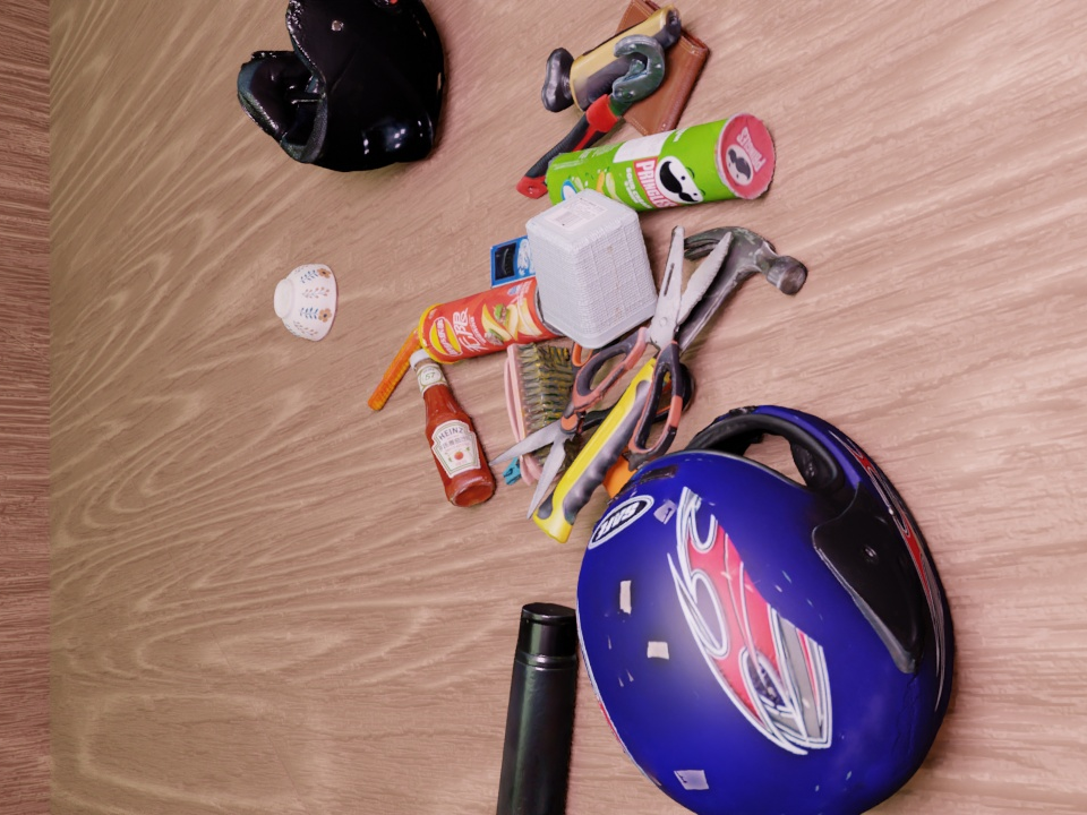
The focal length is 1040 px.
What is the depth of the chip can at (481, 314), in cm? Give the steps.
Opposite edges: (419, 337), (539, 308)
Physical size across the view ≈ 13.5 cm
Size in the image = √((539 − 419)² + (337 − 308)²) = 123 px
Depth = focal length × physical size ÷ size in the image = 1040 × 13.5 ÷ 123 = 114.1 cm
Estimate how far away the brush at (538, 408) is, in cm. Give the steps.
Opposite edges: (537, 342), (535, 481)
Physical size across the view ≈ 14.5 cm
Size in the image = √((537 − 535)² + (481 − 342)²) = 139 px
Depth = focal length × physical size ÷ size in the image = 1040 × 14.5 ÷ 139 = 108.5 cm
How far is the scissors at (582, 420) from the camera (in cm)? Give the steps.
Opposite edges: (504, 475), (684, 366)
Physical size across the view ≈ 20.2 cm
Size in the image = √((684 − 504)² + (475 − 366)²) = 210 px
Depth = focal length × physical size ÷ size in the image = 1040 × 20.2 ÷ 210 = 100.0 cm
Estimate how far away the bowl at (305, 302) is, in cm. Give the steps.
Opposite edges: (312, 263), (312, 341)
Physical size across the view ≈ 11.3 cm
Size in the image = 341 − 263 = 78 px
Depth = focal length × physical size ÷ size in the image = 1040 × 11.3 ÷ 78 = 150.7 cm
